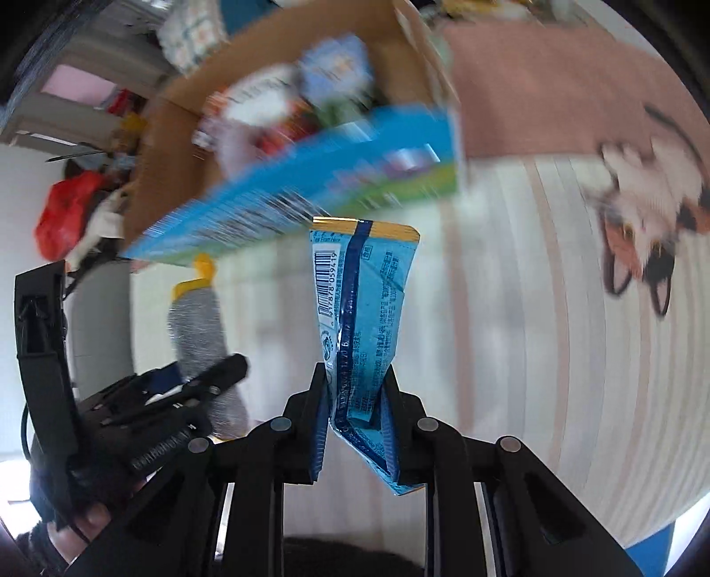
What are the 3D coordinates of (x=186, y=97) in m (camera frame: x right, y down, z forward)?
(-0.238, -0.293, 0.257)

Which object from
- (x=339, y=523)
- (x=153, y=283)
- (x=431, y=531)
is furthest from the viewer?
(x=153, y=283)

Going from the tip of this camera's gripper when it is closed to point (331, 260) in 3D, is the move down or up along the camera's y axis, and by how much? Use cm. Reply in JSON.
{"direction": "up", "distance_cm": 4.9}

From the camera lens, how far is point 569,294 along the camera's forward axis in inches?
5.97

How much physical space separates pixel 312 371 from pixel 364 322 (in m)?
0.15

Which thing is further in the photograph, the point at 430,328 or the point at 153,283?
the point at 153,283

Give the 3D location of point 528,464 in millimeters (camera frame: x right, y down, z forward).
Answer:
(47, 44, 52)

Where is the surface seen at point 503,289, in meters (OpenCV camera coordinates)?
(0.107, -0.008, 0.173)

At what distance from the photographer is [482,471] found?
2.37 inches

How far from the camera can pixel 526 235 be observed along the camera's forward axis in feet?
0.55

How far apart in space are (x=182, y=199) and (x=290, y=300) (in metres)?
0.20

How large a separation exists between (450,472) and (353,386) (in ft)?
0.17

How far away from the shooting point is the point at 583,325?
146 mm

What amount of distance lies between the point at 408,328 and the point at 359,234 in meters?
0.13

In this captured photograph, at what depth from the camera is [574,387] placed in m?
0.14

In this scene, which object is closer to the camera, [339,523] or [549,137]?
[549,137]

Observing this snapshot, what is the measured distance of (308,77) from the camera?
0.21 metres

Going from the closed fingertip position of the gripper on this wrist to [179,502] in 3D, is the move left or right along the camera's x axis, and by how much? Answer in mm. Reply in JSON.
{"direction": "left", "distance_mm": 42}

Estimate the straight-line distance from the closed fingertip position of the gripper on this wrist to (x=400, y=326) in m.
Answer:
0.08

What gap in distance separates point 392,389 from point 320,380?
0.03 m

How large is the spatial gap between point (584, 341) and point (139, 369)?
23.16 inches

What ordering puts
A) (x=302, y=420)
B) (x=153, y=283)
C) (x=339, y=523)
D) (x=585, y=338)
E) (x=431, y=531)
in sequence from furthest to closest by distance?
(x=153, y=283)
(x=339, y=523)
(x=585, y=338)
(x=302, y=420)
(x=431, y=531)

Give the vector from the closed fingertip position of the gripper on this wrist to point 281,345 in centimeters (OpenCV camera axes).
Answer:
(-6.5, 0.4, 11.3)

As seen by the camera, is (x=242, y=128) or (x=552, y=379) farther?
(x=242, y=128)

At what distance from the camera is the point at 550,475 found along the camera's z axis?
4.6 centimetres

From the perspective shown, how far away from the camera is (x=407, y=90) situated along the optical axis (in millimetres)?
197

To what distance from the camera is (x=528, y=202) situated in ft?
0.54
